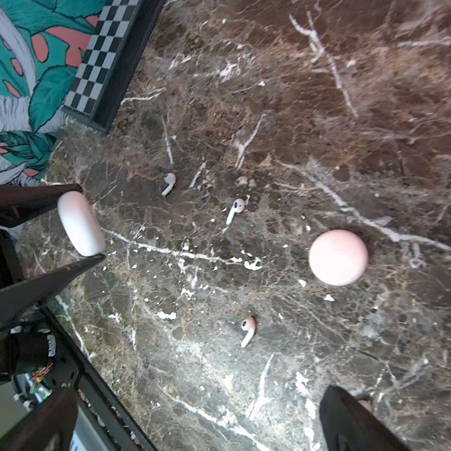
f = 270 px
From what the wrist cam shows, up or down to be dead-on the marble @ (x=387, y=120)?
Head up to aim at the marble @ (x=387, y=120).
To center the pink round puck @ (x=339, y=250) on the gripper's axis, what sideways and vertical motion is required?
In gripper coordinates, pointing the fingers straight at the pink round puck @ (x=339, y=250) calls for a shift of 13.5 cm to the right and 2.6 cm down.
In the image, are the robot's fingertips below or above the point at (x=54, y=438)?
In the image, the robot's fingertips are above the point at (x=54, y=438).
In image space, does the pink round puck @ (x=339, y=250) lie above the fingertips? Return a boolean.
True.
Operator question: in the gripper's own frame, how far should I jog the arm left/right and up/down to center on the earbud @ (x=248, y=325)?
The in-plane displacement from the gripper axis to the earbud @ (x=248, y=325) amounts to 6.0 cm to the right and 11.4 cm down.
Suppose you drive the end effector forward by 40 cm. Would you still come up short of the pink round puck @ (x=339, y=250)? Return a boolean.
False
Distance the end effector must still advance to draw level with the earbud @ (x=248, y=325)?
The earbud @ (x=248, y=325) is 16.4 cm ahead.
